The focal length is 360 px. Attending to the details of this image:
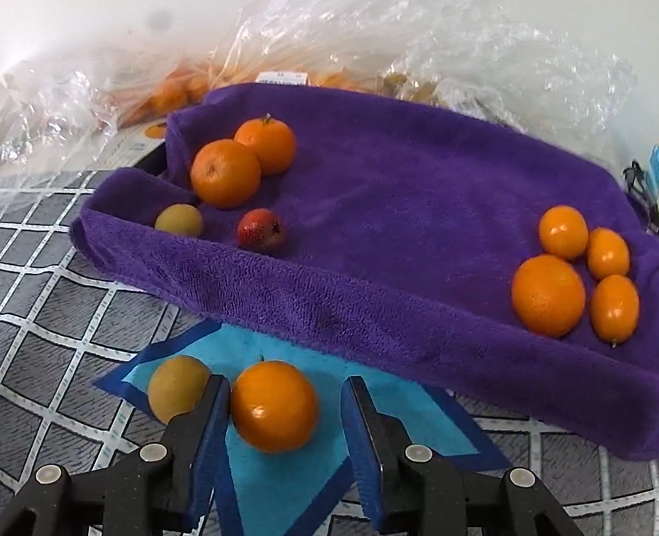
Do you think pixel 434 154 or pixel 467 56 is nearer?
pixel 434 154

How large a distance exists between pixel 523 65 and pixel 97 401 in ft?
1.378

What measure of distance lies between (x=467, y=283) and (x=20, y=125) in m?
0.405

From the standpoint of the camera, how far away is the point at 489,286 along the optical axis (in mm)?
167

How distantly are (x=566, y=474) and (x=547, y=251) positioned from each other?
0.125 metres

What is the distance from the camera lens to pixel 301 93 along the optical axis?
0.269 meters

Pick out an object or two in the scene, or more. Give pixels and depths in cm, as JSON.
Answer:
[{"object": "small red fruit", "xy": [259, 227], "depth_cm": 16.4}, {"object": "purple towel", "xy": [392, 203], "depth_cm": 20.9}, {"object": "yellowish fruit", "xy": [178, 220], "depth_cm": 16.6}, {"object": "yellow-brown fruit", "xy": [176, 386], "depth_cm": 11.0}, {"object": "orange", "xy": [274, 406], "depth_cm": 10.1}]

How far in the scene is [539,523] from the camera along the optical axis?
5.2 cm

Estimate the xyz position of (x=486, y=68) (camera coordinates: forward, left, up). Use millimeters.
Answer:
(286, -158, 196)

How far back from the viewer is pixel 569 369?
0.353 ft

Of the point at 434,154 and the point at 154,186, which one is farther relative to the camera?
the point at 434,154

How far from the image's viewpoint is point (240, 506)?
0.325 ft

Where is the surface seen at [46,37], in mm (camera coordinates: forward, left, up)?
(339, 426, 386)

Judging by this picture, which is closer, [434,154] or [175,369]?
[175,369]

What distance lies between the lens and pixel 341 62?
315 millimetres

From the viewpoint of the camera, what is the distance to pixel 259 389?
0.105 meters

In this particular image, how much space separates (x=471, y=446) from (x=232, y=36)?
398 millimetres

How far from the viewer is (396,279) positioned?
6.65 inches
